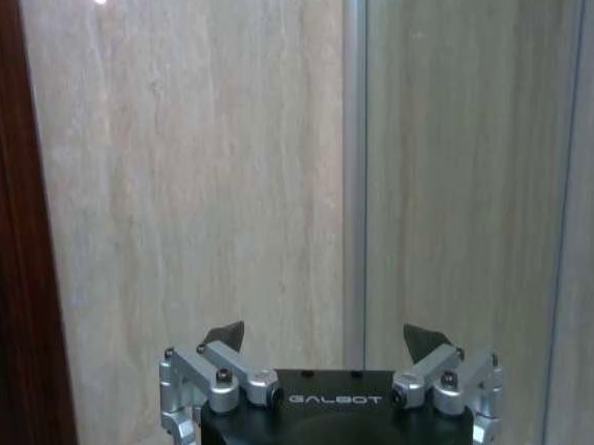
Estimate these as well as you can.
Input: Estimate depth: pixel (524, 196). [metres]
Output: 0.416 m
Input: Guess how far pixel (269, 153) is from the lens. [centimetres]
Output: 58.1 cm
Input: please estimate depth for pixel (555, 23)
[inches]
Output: 14.6 in
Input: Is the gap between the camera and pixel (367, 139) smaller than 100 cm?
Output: Yes
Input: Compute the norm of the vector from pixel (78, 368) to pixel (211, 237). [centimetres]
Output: 23.9 cm
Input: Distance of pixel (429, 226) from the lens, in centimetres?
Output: 55.3 cm
